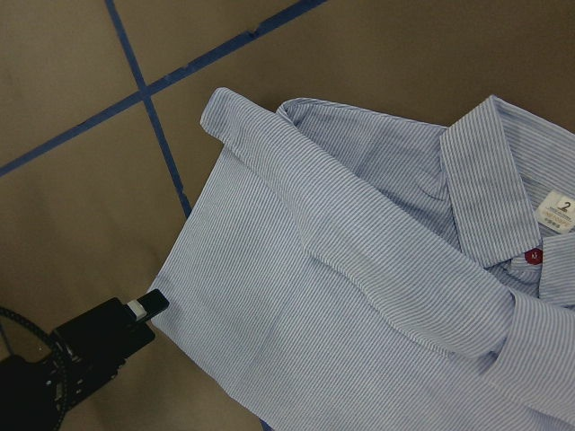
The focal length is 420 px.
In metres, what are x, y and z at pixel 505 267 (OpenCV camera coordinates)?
(0.149, 0.037, 0.286)

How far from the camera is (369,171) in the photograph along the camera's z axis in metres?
0.319

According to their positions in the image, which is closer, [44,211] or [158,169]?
[158,169]

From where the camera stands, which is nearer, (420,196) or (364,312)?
(420,196)

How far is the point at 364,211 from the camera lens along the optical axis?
28.5 cm

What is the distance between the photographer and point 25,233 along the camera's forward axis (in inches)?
19.96

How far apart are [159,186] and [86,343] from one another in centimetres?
15.8

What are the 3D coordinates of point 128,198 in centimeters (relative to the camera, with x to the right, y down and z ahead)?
(-16.6, -1.6, 43.0)

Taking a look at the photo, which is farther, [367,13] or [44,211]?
[44,211]

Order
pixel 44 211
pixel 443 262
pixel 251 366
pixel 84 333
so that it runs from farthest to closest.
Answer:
pixel 44 211
pixel 251 366
pixel 84 333
pixel 443 262

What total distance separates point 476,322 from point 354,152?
0.482 ft

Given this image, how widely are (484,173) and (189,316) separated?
0.295m

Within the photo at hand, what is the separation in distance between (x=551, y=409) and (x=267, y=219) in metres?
0.243

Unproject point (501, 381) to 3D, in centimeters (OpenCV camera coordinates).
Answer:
(14.1, 11.1, 27.5)

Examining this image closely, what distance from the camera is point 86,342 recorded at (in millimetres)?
324

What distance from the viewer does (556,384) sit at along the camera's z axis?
0.837 ft

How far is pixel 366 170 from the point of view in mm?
319

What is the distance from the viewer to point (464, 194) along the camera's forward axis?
0.931ft

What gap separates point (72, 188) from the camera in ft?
1.503

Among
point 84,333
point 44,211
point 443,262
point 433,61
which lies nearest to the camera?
point 443,262

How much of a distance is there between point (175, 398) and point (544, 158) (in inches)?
16.88

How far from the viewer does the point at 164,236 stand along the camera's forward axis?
0.421 m

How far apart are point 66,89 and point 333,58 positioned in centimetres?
28.8
